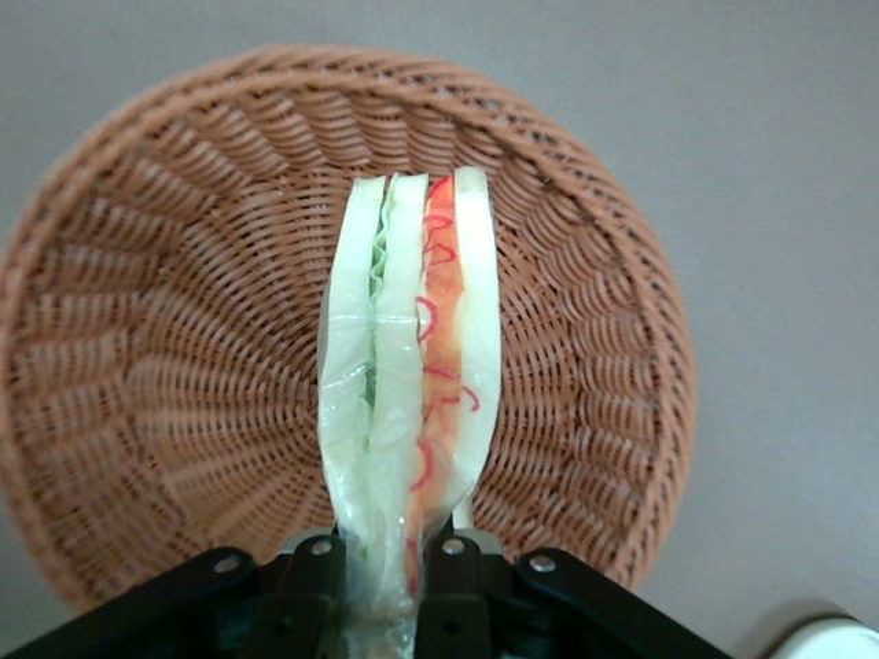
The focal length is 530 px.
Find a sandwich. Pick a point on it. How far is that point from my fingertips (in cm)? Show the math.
Where the fingertips would meet: at (403, 507), depth ≈ 16.3 cm
Sandwich: at (412, 371), depth ≈ 14.0 cm
Ahead = object depth - fingertip depth = 14.0 - 16.3 = -2.3 cm
Right of the fingertips ≈ 0.4 cm
Down from the fingertips ≈ -4.3 cm
Total distance = sqrt(ahead^2 + right^2 + down^2) = sqrt((-2.3)^2 + 0.4^2 + (-4.3)^2) = 4.9 cm
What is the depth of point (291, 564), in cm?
11.2
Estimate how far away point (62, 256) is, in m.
0.211
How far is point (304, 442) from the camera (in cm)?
26.3
